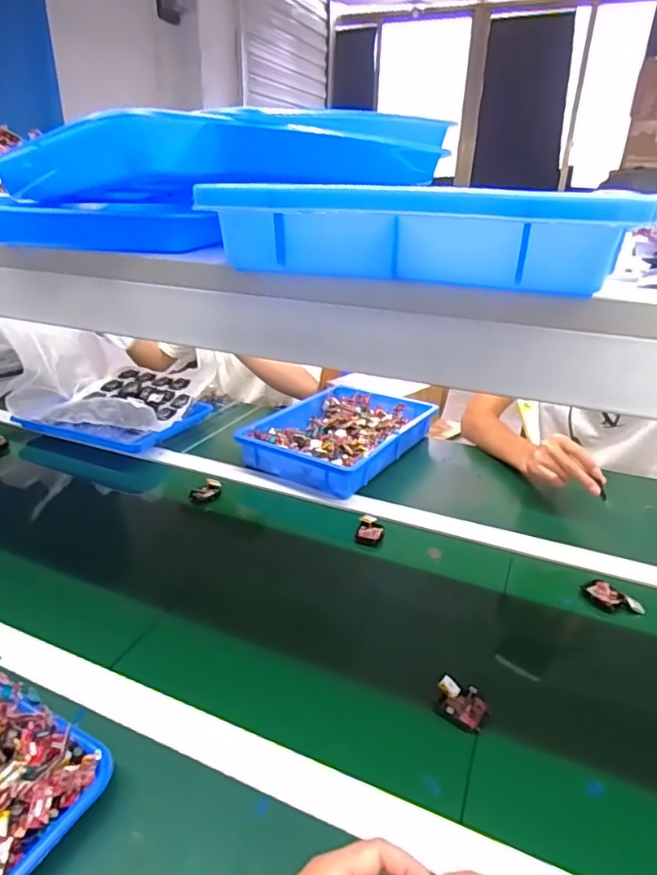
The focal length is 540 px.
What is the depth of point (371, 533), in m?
0.79
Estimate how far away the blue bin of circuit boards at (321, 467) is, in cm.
106.3
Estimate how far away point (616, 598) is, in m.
0.68
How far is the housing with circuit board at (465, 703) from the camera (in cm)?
53.8
